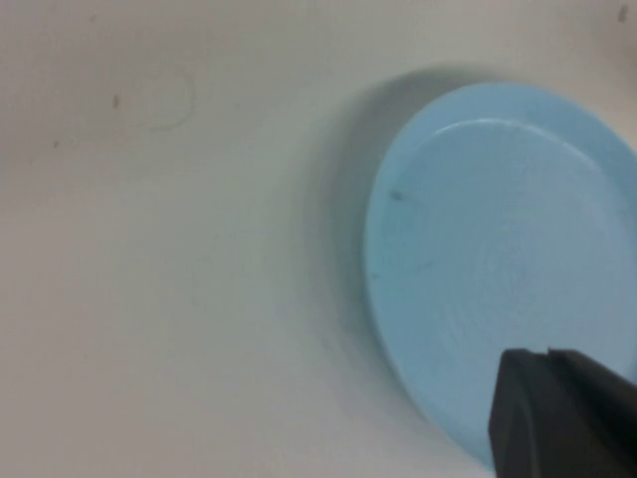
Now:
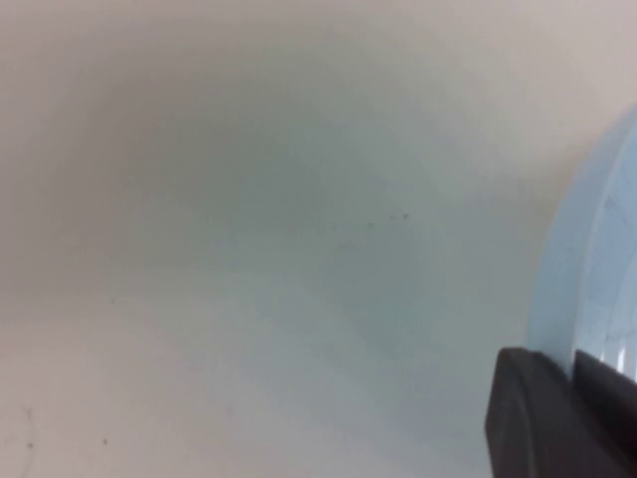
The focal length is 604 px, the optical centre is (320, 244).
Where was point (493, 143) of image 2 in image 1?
out of view
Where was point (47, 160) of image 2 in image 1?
out of view
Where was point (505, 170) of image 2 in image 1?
out of view
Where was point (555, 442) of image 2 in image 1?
on the gripper
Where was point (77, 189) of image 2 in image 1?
out of view
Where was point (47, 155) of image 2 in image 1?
out of view
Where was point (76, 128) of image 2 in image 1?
out of view
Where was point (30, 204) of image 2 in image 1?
out of view
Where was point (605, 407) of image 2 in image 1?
on the gripper
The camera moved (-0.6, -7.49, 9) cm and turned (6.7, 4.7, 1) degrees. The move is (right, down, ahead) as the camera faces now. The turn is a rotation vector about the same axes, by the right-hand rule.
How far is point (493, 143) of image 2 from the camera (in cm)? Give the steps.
Match in image 1: out of view, so can't triangulate
Depth ~ 28.5 cm
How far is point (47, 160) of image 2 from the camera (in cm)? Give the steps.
Match in image 1: out of view, so can't triangulate
Depth ~ 20.0 cm
